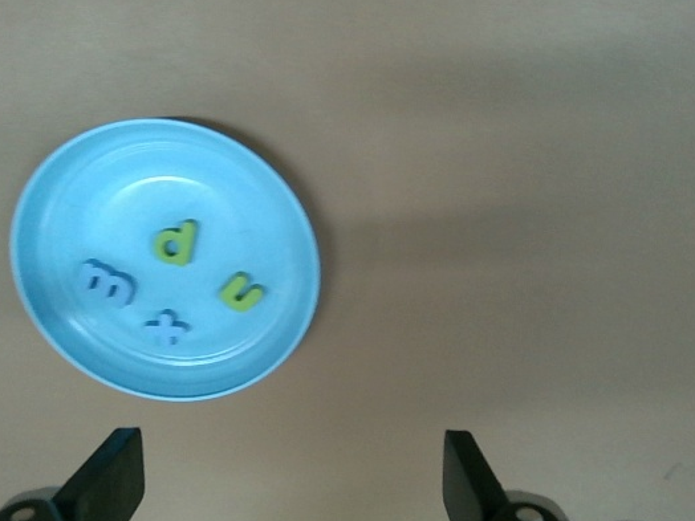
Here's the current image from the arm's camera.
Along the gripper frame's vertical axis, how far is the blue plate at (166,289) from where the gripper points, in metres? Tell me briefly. It's 0.028 metres up.
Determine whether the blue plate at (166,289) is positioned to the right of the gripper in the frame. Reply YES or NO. NO
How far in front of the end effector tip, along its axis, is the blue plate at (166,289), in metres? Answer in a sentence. Depth-wise, along the approach, the blue plate at (166,289) lies in front of the fingers by 0.202 metres.
